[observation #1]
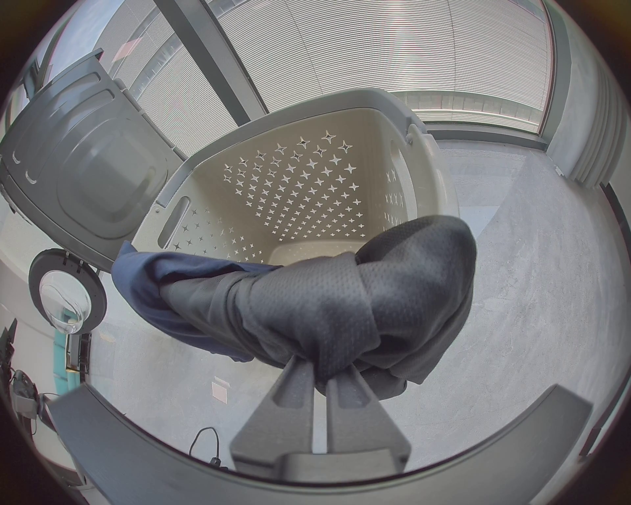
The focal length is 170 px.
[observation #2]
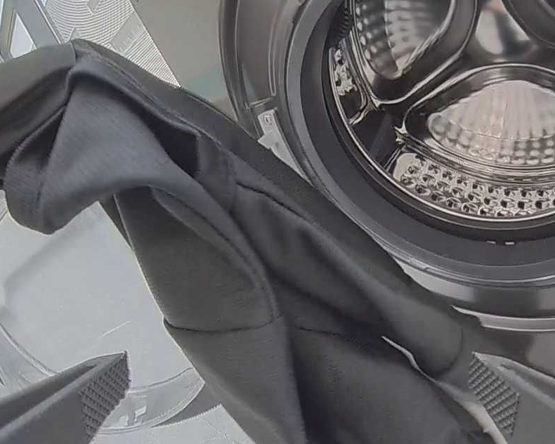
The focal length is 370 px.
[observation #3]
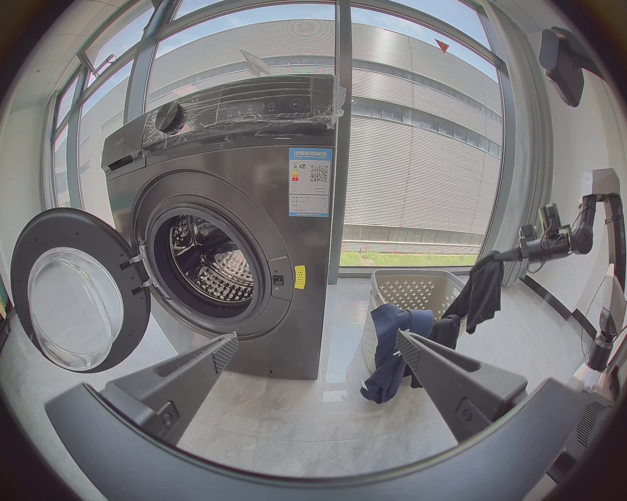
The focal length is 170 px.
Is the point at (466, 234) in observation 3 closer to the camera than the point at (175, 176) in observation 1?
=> no
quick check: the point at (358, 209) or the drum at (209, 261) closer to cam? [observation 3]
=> drum at (209, 261)
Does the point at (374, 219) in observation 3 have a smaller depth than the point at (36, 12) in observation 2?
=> yes
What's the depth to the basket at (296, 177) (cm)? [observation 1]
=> 29.4
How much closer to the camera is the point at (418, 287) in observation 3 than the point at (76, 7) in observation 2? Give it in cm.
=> 115.5
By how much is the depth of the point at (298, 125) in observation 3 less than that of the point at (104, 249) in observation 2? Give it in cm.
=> 12.2
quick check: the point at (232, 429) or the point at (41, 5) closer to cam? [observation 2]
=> point at (232, 429)
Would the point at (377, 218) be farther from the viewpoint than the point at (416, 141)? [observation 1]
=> yes
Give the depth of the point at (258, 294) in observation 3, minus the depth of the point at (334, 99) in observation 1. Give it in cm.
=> 18.8
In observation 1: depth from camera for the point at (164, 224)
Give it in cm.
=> 23.9
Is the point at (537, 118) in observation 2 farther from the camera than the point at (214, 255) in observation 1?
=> yes
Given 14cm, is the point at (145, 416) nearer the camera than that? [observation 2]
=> no
